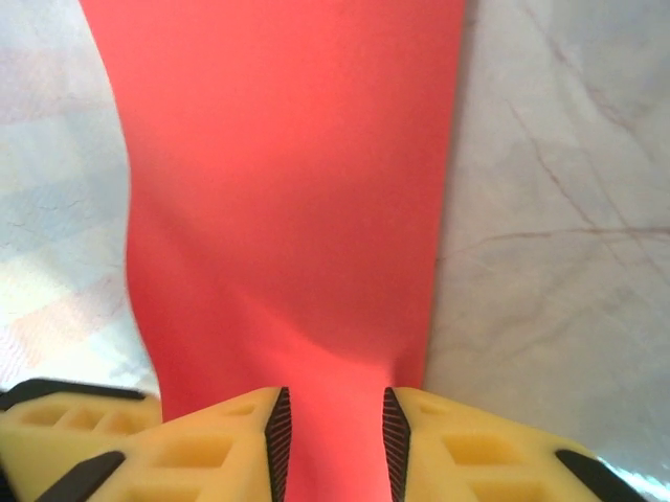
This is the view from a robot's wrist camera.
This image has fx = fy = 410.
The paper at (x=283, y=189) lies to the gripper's left.
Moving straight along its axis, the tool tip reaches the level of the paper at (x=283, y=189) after 0.8 inches.
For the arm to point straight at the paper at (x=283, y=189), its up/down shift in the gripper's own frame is 1.8 inches up.
